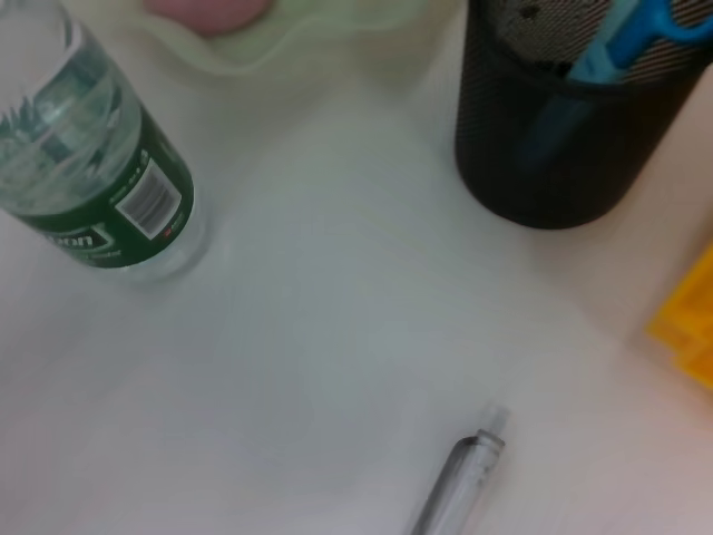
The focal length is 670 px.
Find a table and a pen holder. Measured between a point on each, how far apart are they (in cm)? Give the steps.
Table: pixel (323, 346), depth ≈ 27.3 cm
Pen holder: pixel (568, 124), depth ≈ 21.3 cm
Offset across the image ≈ 11.1 cm
Depth offset = 27.3 − 21.3 = 6.0 cm
Straight-line distance = √(offset across the image² + depth offset²) = √(11.1² + 6.0²) = 12.6 cm
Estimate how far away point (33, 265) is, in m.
0.29
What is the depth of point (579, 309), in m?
0.27
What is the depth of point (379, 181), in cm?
29.8
